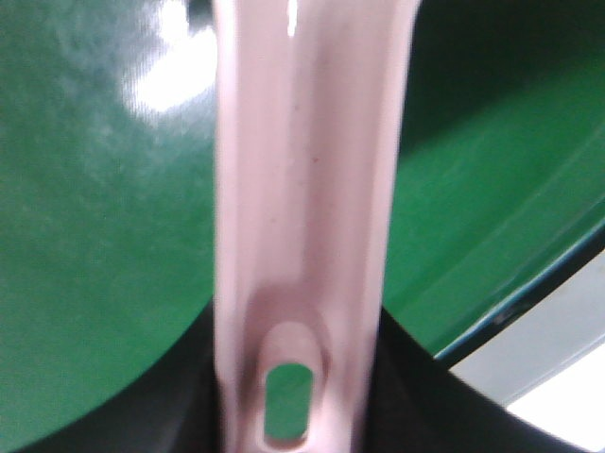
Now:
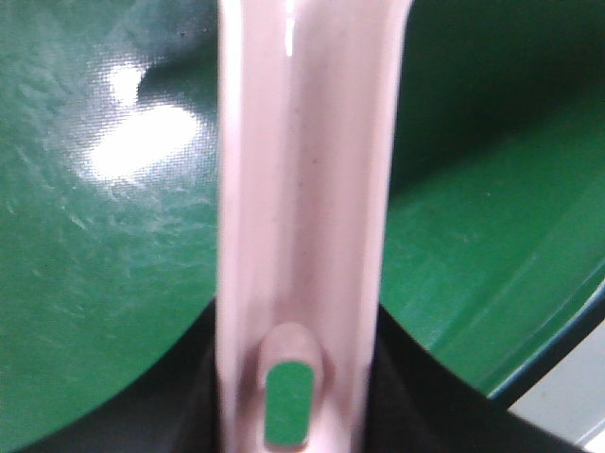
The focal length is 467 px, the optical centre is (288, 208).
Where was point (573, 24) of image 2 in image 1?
out of view
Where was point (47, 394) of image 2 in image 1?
[83, 260]
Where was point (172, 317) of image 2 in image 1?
[202, 178]
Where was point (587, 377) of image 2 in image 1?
out of view
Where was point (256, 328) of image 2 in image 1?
moved
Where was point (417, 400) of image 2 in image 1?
on the gripper
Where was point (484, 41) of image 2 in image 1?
out of view
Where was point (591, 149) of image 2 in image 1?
out of view
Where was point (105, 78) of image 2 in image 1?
out of view
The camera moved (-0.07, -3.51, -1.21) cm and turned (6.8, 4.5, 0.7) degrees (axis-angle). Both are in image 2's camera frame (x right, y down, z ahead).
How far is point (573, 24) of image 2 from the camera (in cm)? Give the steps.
In image 1: out of view, so can't triangulate
Depth ≈ 14.8 cm
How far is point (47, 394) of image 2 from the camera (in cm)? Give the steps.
In image 1: (83, 260)
Lens distortion: small
Without the rotation = (83, 260) rotated by (-6.8, -4.5, -0.7) degrees = (34, 323)
Disparity in y = 323 - 394 = -71 px
Pixels from centre = 323 - 208 = 115 px
Depth = (focal length × move down - pixels from centre × move ahead) / disparity = (467 × (-3.51) - 115 × (-1.21)) / (-71) = (-1639.17 - (-139.15)) / (-71) = -1500.02 / (-71) = 21.1 cm
